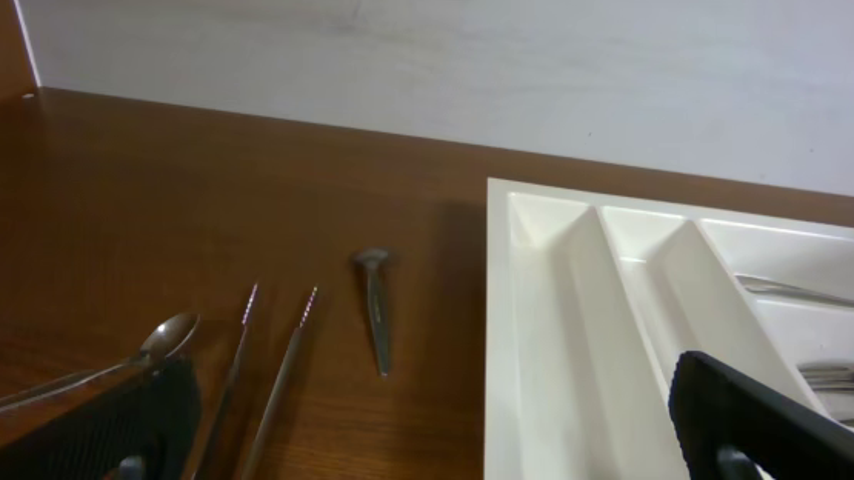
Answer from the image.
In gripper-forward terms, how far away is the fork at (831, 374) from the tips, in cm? Roughly 18.0 cm.
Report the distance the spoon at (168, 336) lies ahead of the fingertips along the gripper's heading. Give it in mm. 168 mm or so.
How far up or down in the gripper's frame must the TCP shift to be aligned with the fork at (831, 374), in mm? The up/down offset of the fork at (831, 374) from the tool axis, in the gripper frame, is 179 mm down.
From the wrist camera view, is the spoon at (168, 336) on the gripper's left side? yes
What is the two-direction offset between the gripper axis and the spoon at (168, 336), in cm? Shift 16.6 cm to the left and 13.5 cm down.
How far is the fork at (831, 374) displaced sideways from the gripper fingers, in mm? Roughly 267 mm to the right.
